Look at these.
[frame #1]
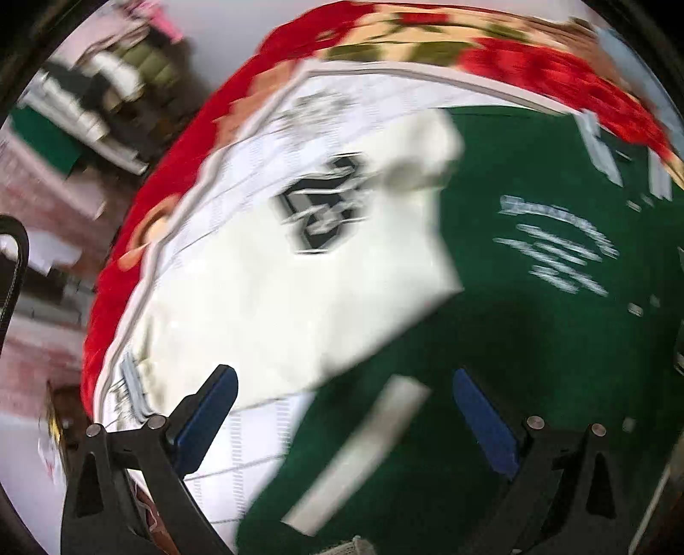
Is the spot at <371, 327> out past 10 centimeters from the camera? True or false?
True.
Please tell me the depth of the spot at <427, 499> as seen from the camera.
13.9 centimeters.
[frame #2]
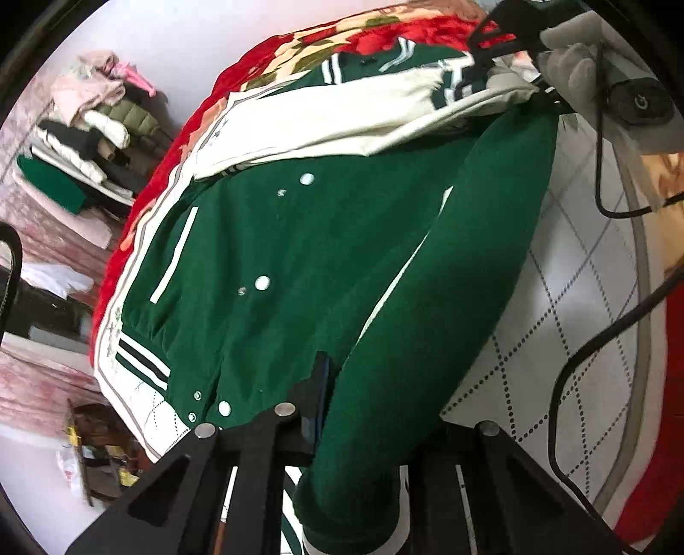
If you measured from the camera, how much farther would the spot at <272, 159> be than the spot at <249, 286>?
5.0 centimeters.
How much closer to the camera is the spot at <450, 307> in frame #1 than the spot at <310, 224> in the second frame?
4.8 centimeters.
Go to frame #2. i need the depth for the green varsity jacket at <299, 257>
23.2 centimeters.
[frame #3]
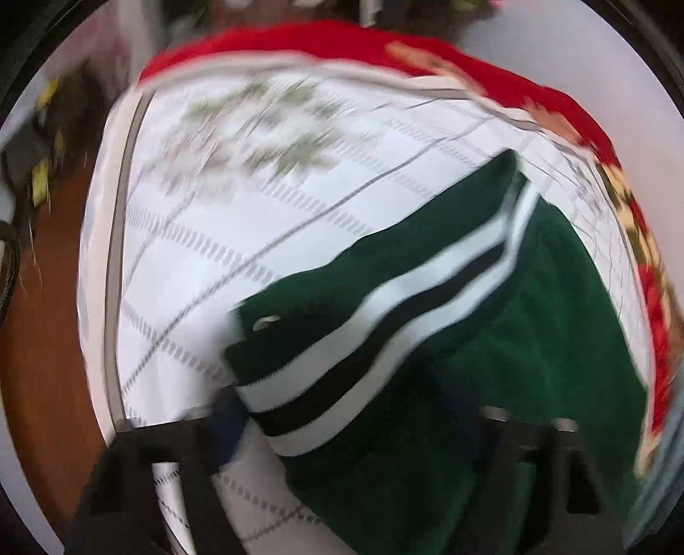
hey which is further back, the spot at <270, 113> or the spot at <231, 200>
The spot at <270, 113>.
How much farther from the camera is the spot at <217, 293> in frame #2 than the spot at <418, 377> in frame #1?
6.9 centimeters.
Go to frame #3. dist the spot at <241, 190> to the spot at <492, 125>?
31.9 centimeters.
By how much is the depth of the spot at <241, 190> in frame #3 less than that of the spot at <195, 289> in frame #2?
11.9 centimeters.
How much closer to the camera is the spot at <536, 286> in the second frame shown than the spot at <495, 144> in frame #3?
8.1 centimeters.
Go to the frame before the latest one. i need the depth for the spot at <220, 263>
26.8 centimeters.
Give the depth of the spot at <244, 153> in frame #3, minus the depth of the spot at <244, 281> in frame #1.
-10.8 centimeters.
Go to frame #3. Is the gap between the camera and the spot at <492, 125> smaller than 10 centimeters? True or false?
False.
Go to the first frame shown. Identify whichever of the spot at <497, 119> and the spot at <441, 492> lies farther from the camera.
The spot at <497, 119>.
